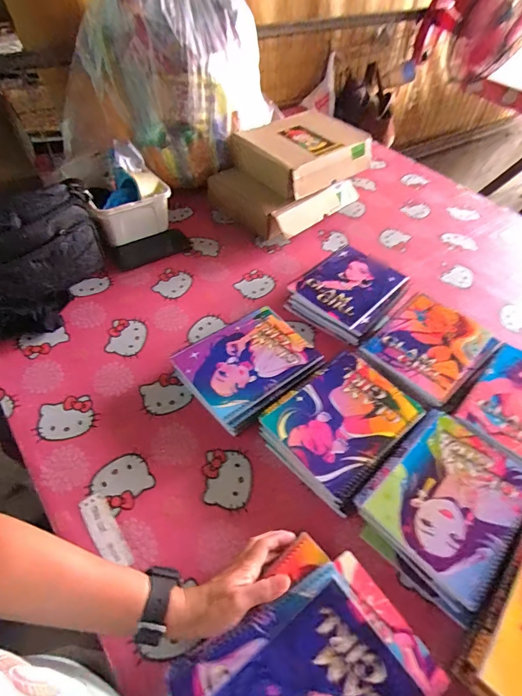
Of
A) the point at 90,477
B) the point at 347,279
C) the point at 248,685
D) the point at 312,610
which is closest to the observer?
the point at 248,685

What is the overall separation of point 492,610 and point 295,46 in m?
1.54

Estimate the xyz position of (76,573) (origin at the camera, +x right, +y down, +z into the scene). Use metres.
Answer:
(-0.172, 0.209, 0.370)

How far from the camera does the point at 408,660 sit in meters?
0.41

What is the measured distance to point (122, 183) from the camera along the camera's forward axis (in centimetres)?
87.7

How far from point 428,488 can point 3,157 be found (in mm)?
1090

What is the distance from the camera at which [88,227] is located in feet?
2.48

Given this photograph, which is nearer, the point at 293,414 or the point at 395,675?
the point at 395,675

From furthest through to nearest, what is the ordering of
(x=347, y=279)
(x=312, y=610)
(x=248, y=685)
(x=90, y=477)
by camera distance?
(x=347, y=279)
(x=90, y=477)
(x=312, y=610)
(x=248, y=685)

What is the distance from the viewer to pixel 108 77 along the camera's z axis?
89.6cm

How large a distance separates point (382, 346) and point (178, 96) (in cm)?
68.1

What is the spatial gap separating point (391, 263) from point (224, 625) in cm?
75.9

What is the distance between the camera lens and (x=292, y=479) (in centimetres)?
56.1

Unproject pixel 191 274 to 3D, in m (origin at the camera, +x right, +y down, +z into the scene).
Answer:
(-0.146, -0.155, 0.831)

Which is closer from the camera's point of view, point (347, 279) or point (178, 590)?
point (178, 590)

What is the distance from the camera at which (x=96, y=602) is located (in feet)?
1.21

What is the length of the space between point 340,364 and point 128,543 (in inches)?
15.58

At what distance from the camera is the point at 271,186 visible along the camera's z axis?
909 mm

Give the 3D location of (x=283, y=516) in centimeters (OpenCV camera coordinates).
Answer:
(3.0, 22.6, 53.3)

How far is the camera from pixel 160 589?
388mm

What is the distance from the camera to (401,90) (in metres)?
1.68

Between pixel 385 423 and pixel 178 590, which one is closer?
pixel 178 590

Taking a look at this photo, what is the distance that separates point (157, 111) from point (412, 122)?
5.043ft
